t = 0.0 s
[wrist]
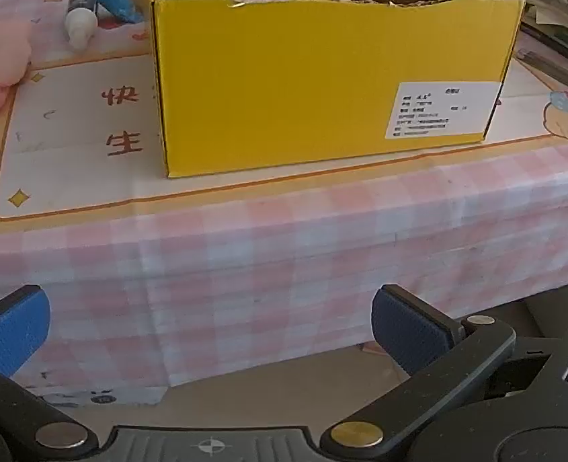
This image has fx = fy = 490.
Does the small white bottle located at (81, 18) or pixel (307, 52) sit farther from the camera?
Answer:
the small white bottle located at (81, 18)
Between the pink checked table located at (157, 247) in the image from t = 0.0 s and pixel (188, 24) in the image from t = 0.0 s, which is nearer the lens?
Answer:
pixel (188, 24) in the image from t = 0.0 s
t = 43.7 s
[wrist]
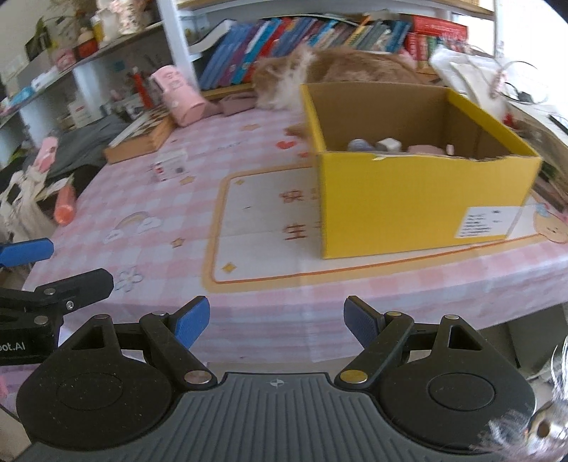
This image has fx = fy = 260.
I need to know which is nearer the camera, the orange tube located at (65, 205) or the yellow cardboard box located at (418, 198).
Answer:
the yellow cardboard box
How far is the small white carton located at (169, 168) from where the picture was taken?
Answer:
16.3 inches
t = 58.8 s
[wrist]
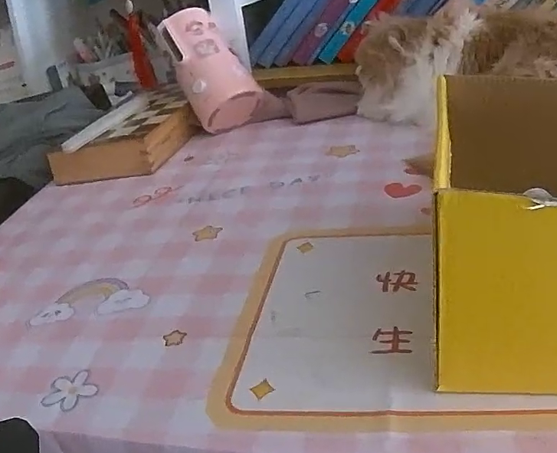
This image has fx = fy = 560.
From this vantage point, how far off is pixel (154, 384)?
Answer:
13.1 inches
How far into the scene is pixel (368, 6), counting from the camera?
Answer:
31.4 inches
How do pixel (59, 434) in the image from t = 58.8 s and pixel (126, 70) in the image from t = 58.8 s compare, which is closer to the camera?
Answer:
pixel (59, 434) in the image from t = 58.8 s
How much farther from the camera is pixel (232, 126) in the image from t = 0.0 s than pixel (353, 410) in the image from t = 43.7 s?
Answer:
9.6 inches
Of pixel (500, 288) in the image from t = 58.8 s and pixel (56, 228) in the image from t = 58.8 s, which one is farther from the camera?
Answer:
pixel (56, 228) in the image from t = 58.8 s
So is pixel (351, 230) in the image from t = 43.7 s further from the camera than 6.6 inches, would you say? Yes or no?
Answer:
yes
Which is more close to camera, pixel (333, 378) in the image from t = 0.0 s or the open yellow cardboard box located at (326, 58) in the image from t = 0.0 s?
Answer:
the open yellow cardboard box located at (326, 58) in the image from t = 0.0 s
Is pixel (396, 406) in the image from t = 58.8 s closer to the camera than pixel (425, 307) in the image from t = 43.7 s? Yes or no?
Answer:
no
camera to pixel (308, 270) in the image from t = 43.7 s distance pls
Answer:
10.1 inches
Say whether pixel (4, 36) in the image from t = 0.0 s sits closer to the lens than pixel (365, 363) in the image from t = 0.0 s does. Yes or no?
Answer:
yes
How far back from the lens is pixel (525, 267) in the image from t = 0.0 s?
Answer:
16.6 inches
